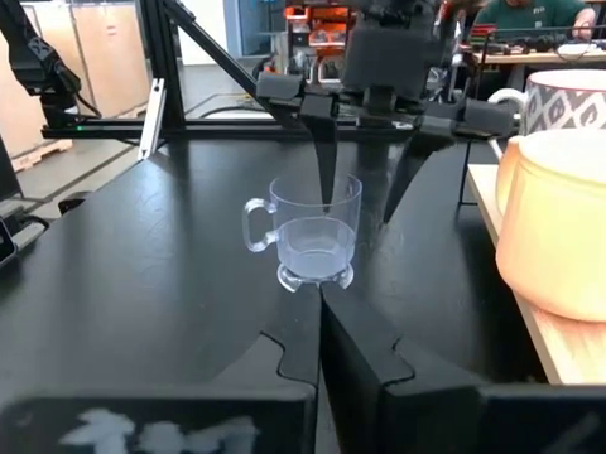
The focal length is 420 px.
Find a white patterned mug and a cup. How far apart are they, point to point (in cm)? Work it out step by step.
White patterned mug: pixel (573, 98), depth: about 25.5 cm
Cup: pixel (587, 246), depth: about 19.0 cm
Difference across the image: about 9.8 cm
Depth difference = 25.5 - 19.0 = 6.5 cm
Straight-line distance = sqrt(difference across the image^2 + depth difference^2) = sqrt(9.8^2 + 6.5^2) = 11.8 cm
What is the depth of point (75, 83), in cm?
68.8
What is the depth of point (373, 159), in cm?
55.2
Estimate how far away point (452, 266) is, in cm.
34.1
